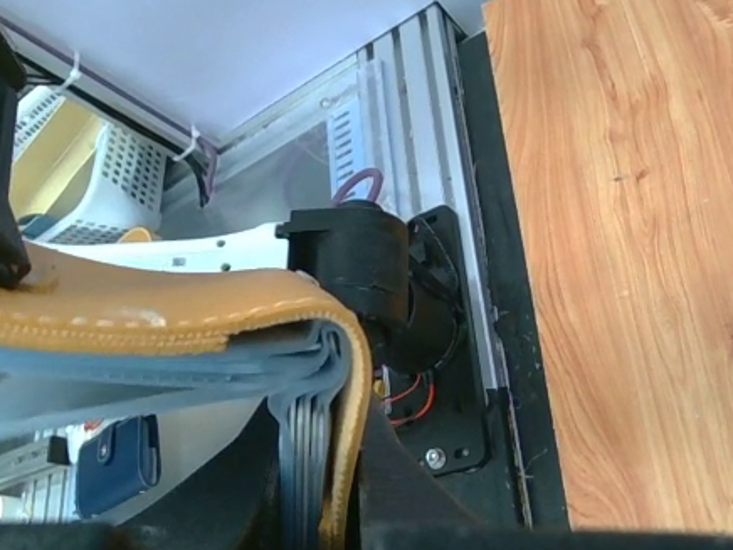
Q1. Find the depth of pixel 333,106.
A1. Maybe 68.8 cm.

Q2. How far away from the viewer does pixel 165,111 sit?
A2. Around 74.8 cm.

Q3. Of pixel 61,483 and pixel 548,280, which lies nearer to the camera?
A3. It looks like pixel 548,280 is nearer.

